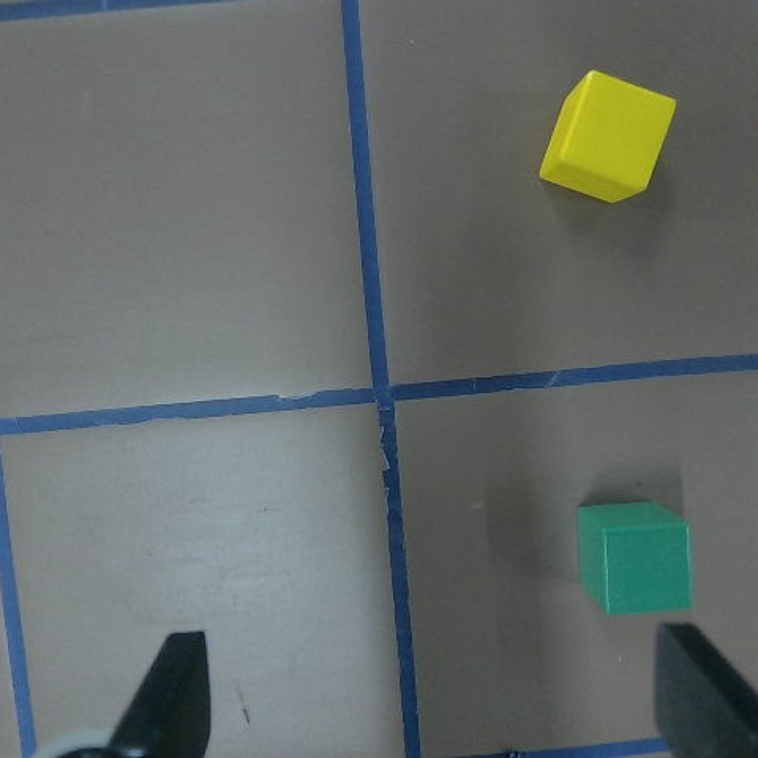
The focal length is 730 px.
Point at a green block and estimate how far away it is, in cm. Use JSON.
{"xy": [634, 544], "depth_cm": 40.2}
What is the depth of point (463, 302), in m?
0.439
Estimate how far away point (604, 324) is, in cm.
44.1
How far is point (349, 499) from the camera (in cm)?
44.9
